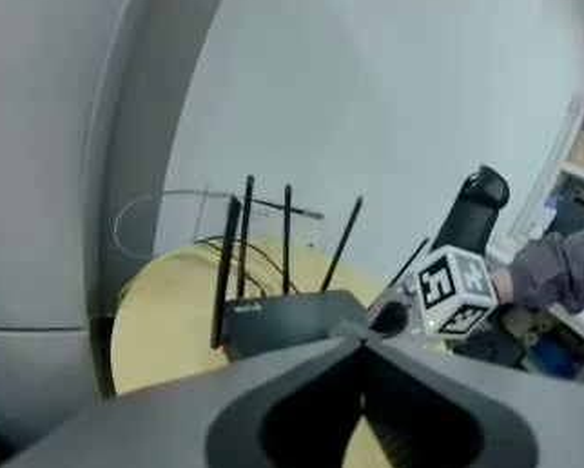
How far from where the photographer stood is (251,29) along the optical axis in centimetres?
48.0

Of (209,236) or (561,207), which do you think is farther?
(561,207)

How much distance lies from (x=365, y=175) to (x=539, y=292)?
0.538 metres

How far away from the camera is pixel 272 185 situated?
2.187 ft

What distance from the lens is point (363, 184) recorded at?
730mm

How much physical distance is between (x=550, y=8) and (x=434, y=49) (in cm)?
116.1

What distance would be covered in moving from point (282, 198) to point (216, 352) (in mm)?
416

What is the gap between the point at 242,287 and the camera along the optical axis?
0.418m

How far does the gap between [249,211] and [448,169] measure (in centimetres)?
73.5

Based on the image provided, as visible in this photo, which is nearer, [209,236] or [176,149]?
[176,149]

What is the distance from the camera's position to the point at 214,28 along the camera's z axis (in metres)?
0.464

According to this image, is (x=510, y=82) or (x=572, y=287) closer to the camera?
(x=572, y=287)

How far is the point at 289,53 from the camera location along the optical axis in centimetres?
51.9

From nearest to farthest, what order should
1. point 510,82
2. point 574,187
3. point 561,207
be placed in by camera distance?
point 510,82, point 561,207, point 574,187

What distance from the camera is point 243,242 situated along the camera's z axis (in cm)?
38.0

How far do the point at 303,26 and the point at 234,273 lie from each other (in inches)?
20.69

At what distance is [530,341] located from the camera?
163.2 centimetres

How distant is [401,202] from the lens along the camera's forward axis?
2.618 feet

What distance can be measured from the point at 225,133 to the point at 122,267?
1.618 feet

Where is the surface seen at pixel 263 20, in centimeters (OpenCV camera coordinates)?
(-7.6, -42.7, 47.4)

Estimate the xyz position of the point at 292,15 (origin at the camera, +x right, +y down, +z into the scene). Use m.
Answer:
(-0.019, -0.451, 0.477)

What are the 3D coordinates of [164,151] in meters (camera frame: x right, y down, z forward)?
(-0.278, -0.171, 0.569)

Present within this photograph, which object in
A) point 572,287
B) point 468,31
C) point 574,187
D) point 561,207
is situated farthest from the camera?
point 574,187
